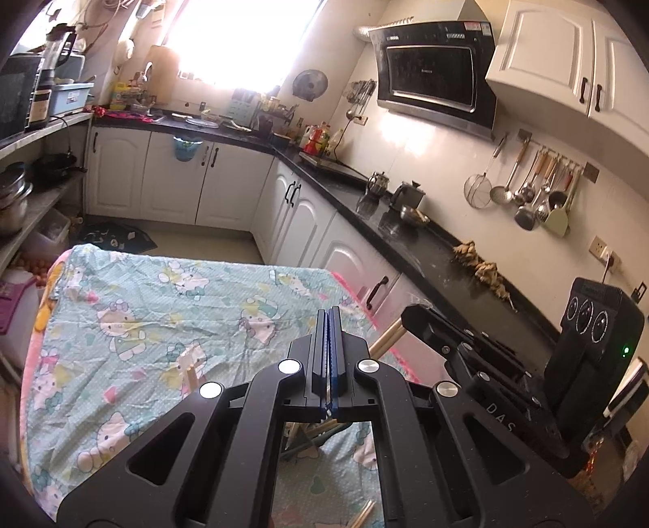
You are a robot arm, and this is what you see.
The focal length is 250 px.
Comparing the spot at (355, 107) with the spot at (122, 226), the nearer to the camera is the spot at (122, 226).
Measured in 3D, the distance from the spot at (383, 212) to the spot at (303, 117) is 1.4 m.
Measured from the camera, the spot at (258, 330) is 0.5 m away.
